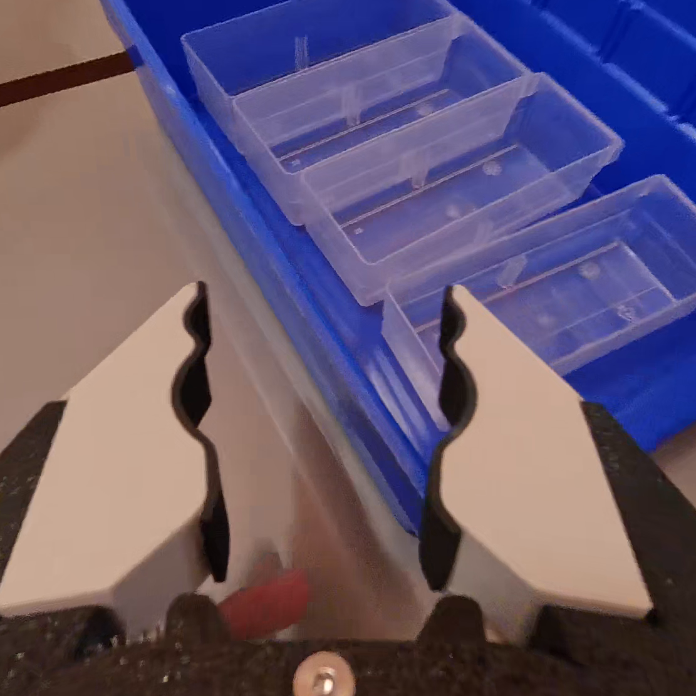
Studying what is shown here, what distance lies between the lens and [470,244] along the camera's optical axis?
23.6 cm

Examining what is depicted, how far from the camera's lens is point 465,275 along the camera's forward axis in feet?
0.767

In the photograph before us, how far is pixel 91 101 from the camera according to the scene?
0.288 metres

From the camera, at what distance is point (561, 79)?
0.262 meters

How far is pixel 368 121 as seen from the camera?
286mm

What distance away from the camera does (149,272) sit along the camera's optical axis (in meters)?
0.240

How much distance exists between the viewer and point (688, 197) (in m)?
0.233

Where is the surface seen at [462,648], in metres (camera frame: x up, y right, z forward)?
(-0.032, 0.012, 0.055)

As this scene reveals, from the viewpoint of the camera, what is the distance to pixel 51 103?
285 millimetres

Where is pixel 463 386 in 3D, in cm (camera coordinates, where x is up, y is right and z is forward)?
(-0.7, 2.3, 10.1)

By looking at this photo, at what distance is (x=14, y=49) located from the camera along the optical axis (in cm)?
30.4

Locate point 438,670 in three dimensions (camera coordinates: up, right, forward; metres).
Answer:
(-0.033, 0.009, 0.052)
